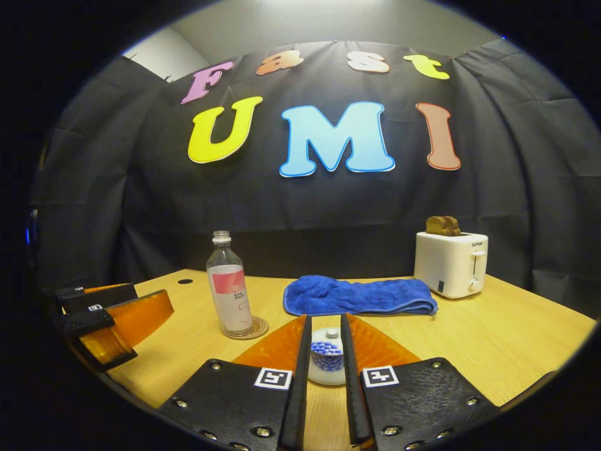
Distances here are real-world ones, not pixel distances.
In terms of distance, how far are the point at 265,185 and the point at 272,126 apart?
0.265 m

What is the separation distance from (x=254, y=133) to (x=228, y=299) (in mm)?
660

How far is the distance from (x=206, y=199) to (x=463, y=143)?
1053 mm

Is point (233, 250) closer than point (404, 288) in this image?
No

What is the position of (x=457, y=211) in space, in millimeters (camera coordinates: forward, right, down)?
(552, 559, -63)

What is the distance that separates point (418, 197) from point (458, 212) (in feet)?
0.591

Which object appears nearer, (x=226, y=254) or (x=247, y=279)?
(x=226, y=254)

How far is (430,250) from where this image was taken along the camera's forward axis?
0.458 meters

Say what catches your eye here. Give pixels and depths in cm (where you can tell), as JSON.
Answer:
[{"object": "blue towel", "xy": [357, 295], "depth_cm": 42.8}, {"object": "water bottle", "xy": [230, 291]}, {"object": "white toaster", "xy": [451, 263], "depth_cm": 35.3}, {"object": "coaster", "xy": [259, 327], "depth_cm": 33.0}, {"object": "desk", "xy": [485, 338]}, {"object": "small teapot", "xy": [326, 364], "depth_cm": 16.1}]

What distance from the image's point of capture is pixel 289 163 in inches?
25.60

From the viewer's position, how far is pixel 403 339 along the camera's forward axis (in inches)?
9.83

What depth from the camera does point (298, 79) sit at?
0.651m

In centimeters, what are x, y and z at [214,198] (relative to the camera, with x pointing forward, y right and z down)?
(71.3, -33.2, -11.6)

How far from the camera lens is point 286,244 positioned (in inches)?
26.46

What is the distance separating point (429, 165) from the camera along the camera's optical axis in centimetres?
56.4

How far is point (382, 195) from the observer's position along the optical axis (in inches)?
23.56

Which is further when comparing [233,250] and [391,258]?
[233,250]

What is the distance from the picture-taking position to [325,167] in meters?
0.628
